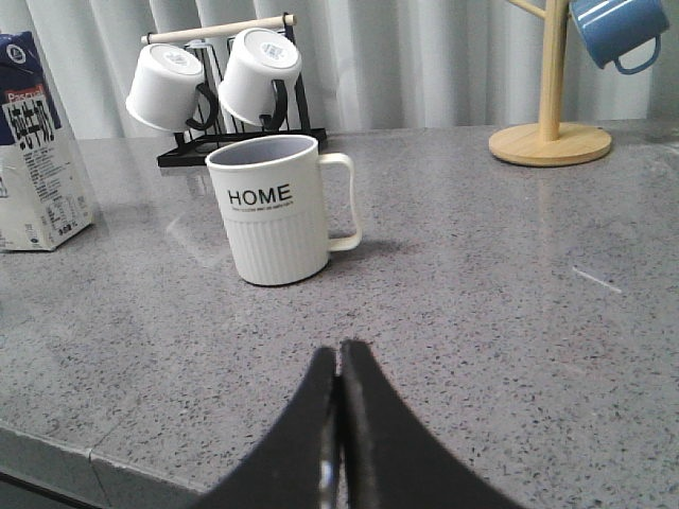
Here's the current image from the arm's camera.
the surface at (x=601, y=167) depth estimate (cm): 52.5
camera range gap the surface at (x=459, y=66) over the surface at (x=521, y=320) (cm): 42.4
dist the surface at (x=448, y=185) to the surface at (x=459, y=66) (cm): 27.9
the surface at (x=448, y=185) vs the surface at (x=190, y=413) farther: surface at (x=448, y=185)
the surface at (x=489, y=356) camera range (cm): 28.9
lens-to-surface at (x=640, y=367) distance (cm): 26.7
Euclidean distance the surface at (x=190, y=413) to the surface at (x=640, y=367) (cm): 23.4
